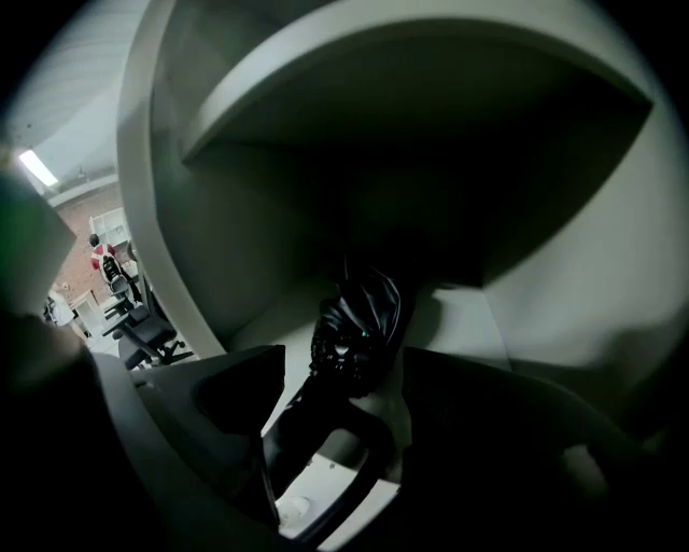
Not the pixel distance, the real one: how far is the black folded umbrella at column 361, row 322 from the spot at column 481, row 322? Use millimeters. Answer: 157mm
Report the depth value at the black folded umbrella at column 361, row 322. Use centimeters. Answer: 10.7cm
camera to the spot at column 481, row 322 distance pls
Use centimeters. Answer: 15.2cm
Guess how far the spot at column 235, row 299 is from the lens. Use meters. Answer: 0.135m
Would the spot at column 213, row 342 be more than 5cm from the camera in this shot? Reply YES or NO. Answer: YES
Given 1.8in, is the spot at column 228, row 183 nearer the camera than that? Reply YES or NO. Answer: NO
